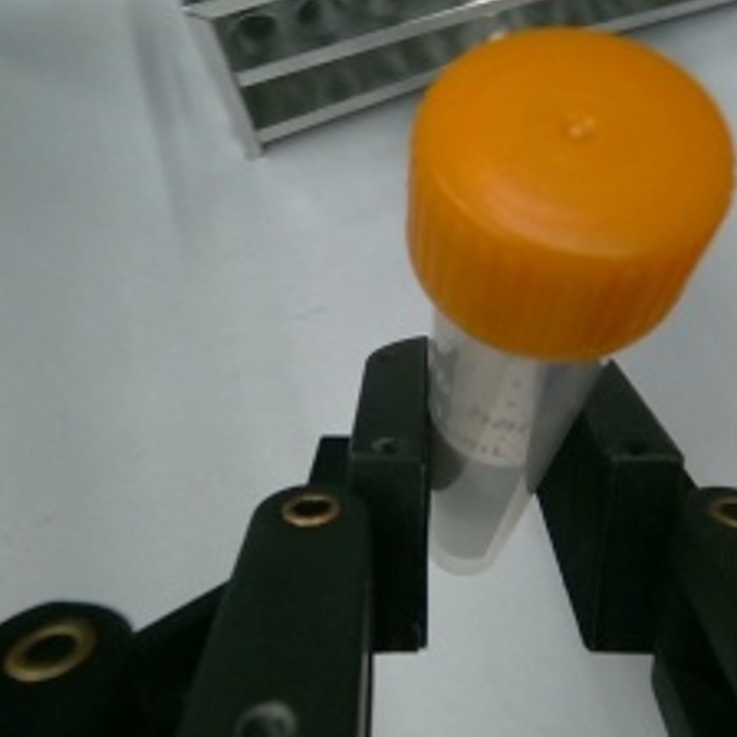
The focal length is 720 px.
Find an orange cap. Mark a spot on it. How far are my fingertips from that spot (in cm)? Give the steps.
Where the fingertips would meet: at (466, 397), depth ≈ 11.2 cm
Orange cap: at (574, 159), depth ≈ 4.7 cm
Forward = object depth - fingertip depth = 4.7 - 11.2 = -6.5 cm
Right of the fingertips ≈ 0.2 cm
Down from the fingertips ≈ -2.1 cm
Straight-line distance = √(forward² + right² + down²) = √((-6.5)² + 0.2² + (-2.1)²) = 6.8 cm
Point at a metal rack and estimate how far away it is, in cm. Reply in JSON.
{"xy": [330, 24], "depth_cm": 24.4}
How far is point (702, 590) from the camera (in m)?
0.064
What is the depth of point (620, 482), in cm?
7.5
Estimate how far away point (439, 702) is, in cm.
20.1
